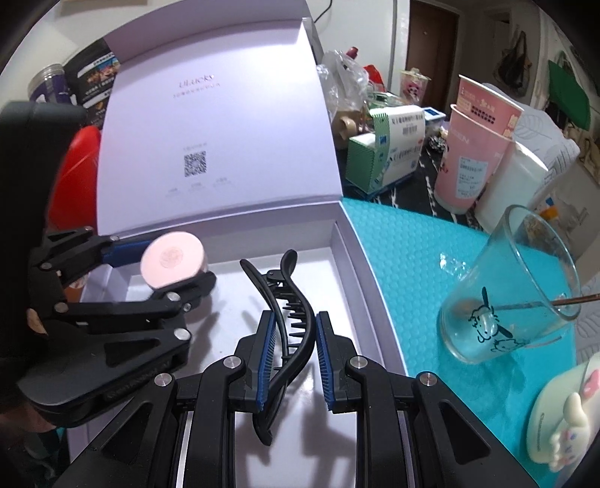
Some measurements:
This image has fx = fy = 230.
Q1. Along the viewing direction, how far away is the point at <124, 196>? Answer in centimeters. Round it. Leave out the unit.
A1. 16

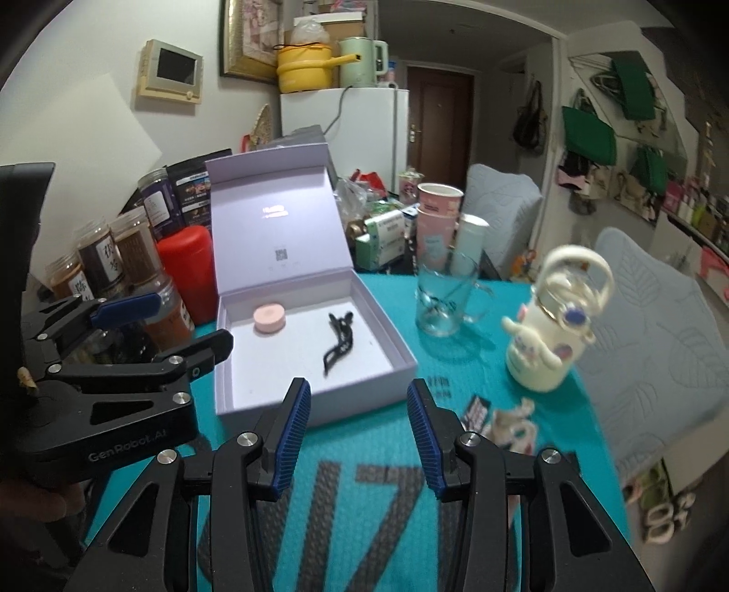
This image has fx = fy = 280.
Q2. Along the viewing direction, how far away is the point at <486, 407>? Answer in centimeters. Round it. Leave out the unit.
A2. 29

